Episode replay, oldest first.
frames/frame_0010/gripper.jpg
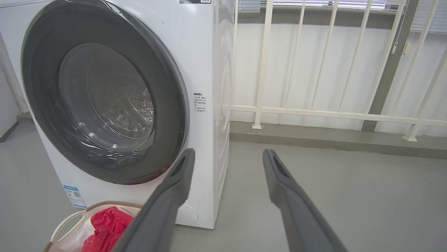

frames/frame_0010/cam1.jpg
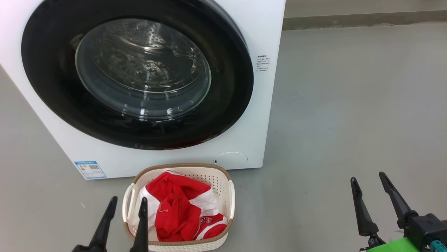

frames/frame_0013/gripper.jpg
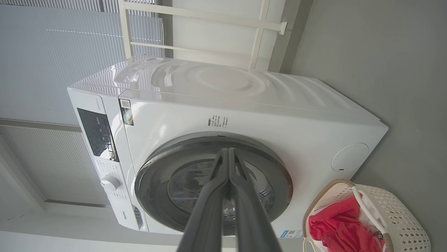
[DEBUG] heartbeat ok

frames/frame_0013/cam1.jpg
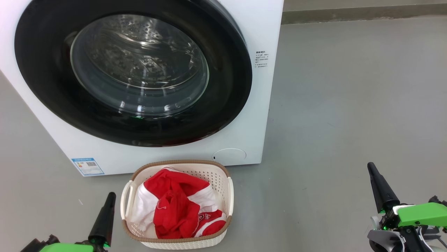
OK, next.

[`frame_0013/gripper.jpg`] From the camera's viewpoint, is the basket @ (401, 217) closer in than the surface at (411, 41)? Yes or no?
Yes
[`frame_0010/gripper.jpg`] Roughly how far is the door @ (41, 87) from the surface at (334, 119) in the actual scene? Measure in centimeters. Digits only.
162.4
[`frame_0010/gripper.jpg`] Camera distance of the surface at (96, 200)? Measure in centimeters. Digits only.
61.8
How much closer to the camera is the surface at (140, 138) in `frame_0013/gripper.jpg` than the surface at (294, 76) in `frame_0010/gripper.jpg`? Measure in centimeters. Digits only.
75.6
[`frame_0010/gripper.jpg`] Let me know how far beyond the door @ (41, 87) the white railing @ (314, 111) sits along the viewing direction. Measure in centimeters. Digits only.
74.7
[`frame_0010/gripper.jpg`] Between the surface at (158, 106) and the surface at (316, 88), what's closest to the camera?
surface at (158, 106)
